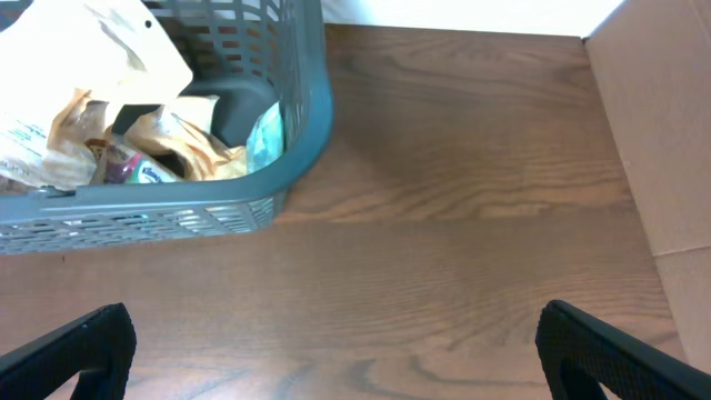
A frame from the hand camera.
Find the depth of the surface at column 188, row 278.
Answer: Approximately 462 millimetres.
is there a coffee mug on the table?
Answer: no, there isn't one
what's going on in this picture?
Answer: a gripper's two black fingers are over a brown wood-grain surface, with a blue-grey basket of packets at the upper left and a tan cardboard-like panel on the right.
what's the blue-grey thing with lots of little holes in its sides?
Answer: it's a plastic basket.
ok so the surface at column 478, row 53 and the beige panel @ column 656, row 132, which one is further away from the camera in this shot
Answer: The surface at column 478, row 53.
